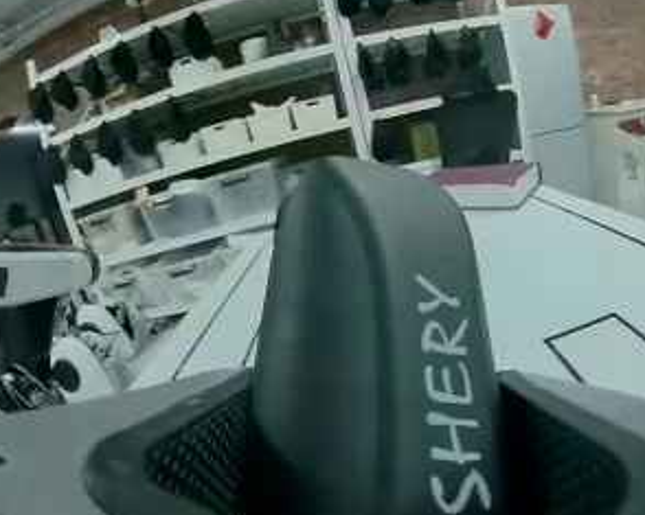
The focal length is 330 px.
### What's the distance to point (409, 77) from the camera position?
Approximately 1588 mm.

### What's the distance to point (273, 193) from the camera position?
Approximately 1944 mm.

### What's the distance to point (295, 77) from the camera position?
Approximately 2171 mm.

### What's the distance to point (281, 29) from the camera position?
Approximately 1580 mm.

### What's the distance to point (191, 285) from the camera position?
Approximately 2111 mm.

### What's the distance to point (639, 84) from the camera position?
Approximately 1983 mm.

